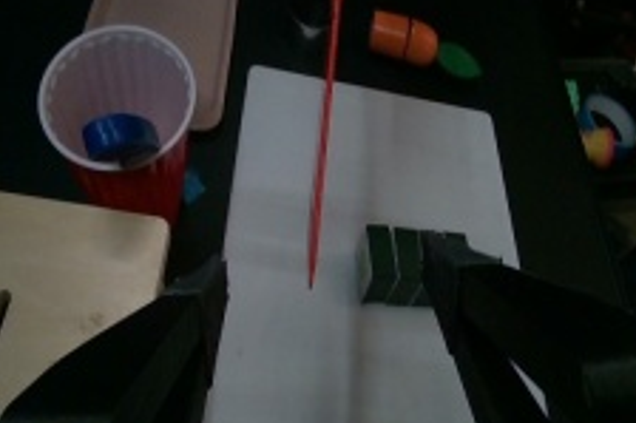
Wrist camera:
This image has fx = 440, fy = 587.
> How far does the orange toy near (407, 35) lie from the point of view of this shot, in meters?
around 0.465 m
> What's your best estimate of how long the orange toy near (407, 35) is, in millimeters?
around 72 mm
